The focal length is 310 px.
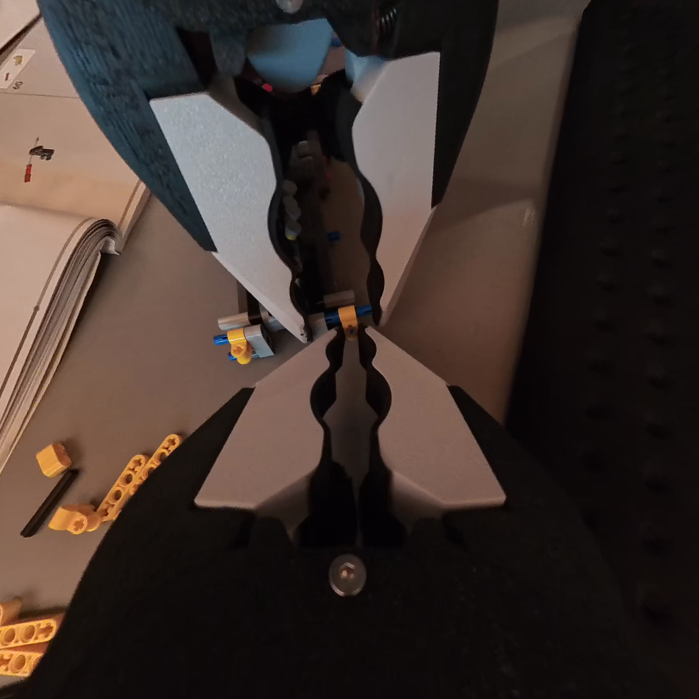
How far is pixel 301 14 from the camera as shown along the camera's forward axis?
6.7cm

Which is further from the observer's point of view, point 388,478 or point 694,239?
point 694,239

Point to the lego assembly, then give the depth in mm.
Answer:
(261, 336), 154 mm

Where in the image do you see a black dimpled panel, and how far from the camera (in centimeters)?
[628,347], 14.0 centimeters

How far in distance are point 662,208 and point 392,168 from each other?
171mm

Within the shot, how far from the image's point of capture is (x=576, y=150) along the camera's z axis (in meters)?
0.193

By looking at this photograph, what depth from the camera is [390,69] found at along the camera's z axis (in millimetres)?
80

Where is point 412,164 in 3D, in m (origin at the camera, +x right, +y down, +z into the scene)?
(0.019, -0.056, 0.097)

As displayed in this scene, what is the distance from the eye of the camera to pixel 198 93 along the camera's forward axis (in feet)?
0.250

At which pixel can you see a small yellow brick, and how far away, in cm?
(53, 460), 15.3 cm

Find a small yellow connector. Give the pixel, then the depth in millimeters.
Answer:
(350,322), 150 millimeters

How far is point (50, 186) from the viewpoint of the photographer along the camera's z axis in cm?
22.6

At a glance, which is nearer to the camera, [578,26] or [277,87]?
[277,87]

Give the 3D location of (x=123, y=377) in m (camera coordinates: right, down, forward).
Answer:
(-0.124, 0.016, 0.174)

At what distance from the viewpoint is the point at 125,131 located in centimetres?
7.8

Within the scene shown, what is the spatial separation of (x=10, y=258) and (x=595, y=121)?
35.9 cm

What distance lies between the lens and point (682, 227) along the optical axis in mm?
161

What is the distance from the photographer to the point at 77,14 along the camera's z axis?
64mm

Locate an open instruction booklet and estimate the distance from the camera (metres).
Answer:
[31, 291], 0.178 metres

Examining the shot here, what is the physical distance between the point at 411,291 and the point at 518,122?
160 mm

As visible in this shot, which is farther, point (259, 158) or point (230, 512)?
point (259, 158)

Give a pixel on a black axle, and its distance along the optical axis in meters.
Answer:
(49, 502), 0.148 meters

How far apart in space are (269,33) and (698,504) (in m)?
0.212
